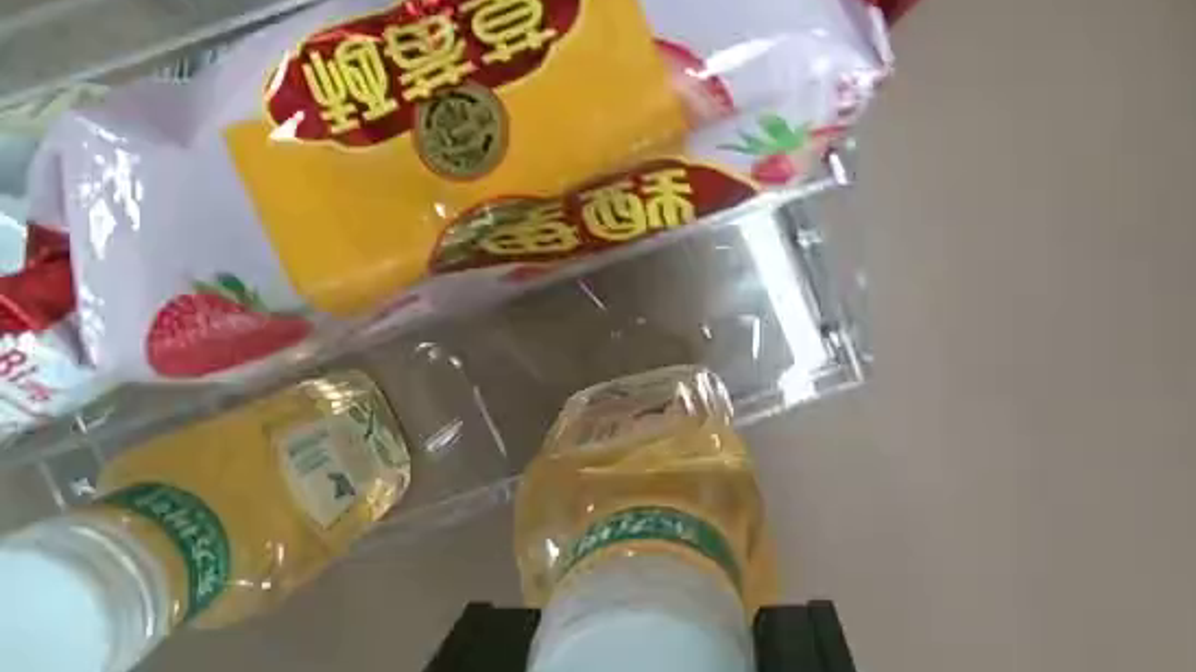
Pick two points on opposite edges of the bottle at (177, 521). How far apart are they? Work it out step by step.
Physical span ≈ 5.5 cm
Edges: (141, 446), (227, 622)
Span in pixels = √((227 − 141)² + (622 − 446)²) = 196 px
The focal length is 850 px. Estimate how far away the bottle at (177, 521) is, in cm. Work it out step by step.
Distance from the camera = focal length × physical span / span in pixels = 850 × 5.5 / 196 = 23.9 cm
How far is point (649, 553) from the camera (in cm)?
13.6
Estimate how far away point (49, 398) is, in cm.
17.7
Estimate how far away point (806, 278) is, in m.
0.339
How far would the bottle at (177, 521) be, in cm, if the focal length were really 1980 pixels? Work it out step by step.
Distance from the camera = focal length × physical span / span in pixels = 1980 × 5.5 / 196 = 55.6 cm
